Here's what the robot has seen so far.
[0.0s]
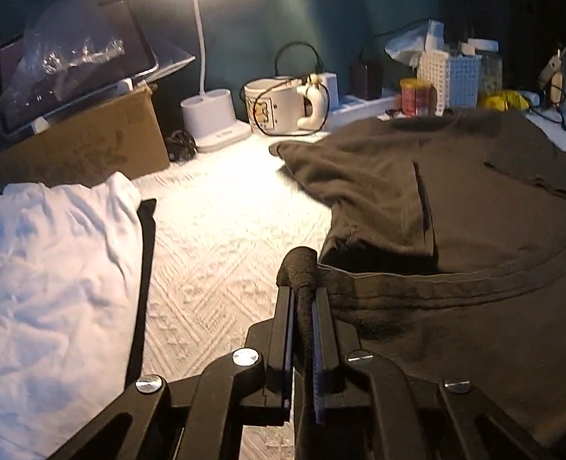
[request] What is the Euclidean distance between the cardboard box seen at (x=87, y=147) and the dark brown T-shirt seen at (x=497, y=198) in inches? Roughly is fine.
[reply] 20 in.
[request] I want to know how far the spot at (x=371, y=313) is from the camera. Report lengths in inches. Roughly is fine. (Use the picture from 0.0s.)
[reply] 6 in.
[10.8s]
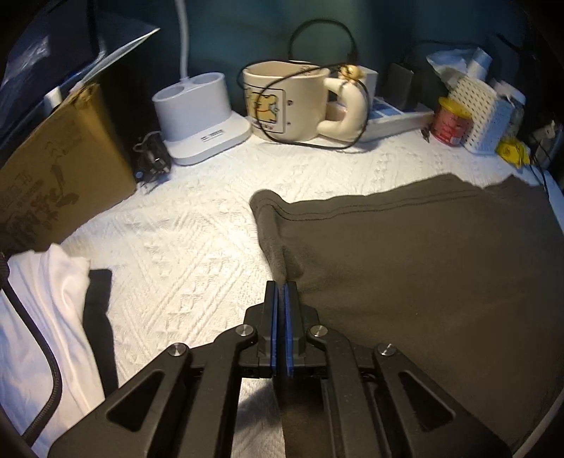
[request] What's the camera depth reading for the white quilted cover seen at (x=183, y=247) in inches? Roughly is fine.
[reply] 6 in.
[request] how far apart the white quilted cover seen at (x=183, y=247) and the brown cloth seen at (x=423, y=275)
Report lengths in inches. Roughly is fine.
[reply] 7 in.
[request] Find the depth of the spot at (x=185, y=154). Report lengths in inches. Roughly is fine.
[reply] 8 in.
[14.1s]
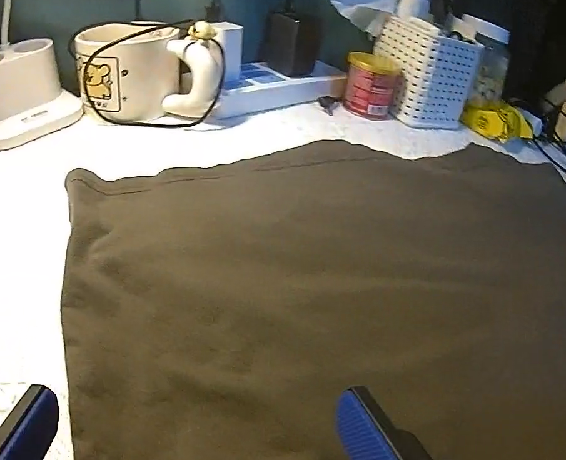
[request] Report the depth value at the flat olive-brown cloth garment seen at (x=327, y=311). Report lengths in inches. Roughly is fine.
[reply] 7 in.
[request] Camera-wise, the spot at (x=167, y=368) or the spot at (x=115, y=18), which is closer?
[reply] The spot at (x=167, y=368).
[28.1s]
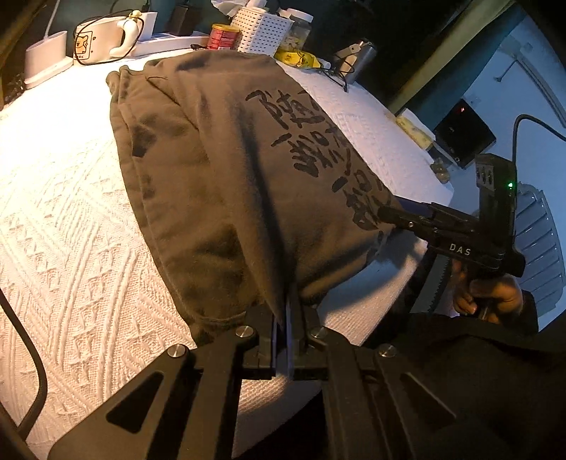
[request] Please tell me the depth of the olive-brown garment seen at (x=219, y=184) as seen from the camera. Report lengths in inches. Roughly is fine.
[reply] 5 in.
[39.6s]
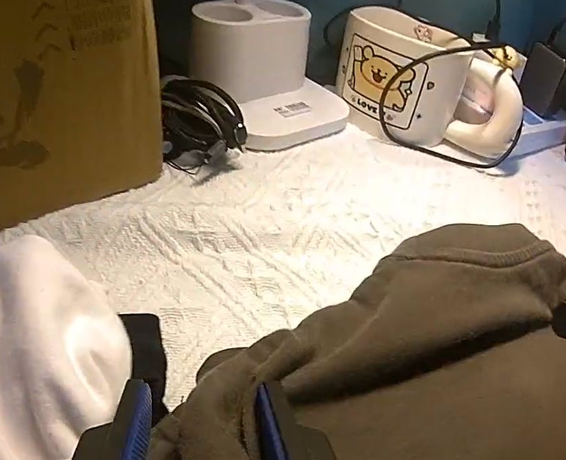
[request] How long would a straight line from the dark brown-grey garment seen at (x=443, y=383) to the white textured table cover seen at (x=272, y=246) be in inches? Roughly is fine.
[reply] 4 in.
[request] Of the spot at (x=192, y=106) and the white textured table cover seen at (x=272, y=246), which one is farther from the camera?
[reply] The spot at (x=192, y=106).
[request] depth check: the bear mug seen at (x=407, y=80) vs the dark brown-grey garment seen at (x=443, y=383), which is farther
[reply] The bear mug.
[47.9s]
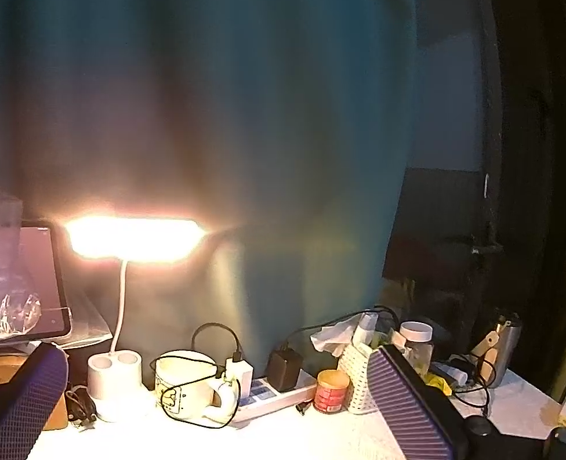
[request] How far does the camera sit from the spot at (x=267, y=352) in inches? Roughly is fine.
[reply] 23 in.
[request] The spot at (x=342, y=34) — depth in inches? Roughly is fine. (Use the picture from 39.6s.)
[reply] 12 in.
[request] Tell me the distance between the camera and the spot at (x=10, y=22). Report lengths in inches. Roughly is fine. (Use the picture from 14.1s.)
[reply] 10 in.
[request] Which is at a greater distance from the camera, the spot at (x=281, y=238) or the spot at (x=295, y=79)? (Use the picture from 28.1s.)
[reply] The spot at (x=295, y=79).
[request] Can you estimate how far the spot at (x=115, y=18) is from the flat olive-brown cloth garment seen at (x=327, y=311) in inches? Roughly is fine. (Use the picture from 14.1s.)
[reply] 14 in.
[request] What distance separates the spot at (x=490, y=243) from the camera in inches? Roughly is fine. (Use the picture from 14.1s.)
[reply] 11 in.
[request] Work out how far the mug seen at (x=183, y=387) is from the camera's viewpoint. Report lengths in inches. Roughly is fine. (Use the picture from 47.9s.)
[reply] 19 in.
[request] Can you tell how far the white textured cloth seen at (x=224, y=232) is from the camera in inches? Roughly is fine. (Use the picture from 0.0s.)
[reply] 12 in.
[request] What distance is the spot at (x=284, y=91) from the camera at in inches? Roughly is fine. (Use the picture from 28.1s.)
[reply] 10 in.
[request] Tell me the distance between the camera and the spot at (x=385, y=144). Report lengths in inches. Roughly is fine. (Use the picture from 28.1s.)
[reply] 14 in.
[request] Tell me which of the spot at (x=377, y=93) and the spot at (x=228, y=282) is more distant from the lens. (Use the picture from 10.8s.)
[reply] The spot at (x=377, y=93).
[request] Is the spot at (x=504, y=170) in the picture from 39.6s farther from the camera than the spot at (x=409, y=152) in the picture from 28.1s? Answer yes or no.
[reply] No.
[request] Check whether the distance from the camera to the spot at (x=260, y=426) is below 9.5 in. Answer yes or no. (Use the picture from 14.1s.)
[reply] Yes.
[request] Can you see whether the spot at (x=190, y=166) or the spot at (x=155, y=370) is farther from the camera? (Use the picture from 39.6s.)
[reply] The spot at (x=190, y=166).
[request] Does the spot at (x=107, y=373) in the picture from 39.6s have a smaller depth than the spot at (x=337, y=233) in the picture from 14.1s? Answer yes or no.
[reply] Yes.
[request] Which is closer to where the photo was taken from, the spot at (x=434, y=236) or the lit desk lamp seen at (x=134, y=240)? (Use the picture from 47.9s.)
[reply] The lit desk lamp seen at (x=134, y=240).
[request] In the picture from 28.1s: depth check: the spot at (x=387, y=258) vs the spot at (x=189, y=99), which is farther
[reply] The spot at (x=387, y=258).
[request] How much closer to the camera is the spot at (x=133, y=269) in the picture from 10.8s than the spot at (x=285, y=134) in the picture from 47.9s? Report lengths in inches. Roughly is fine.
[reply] 12 in.
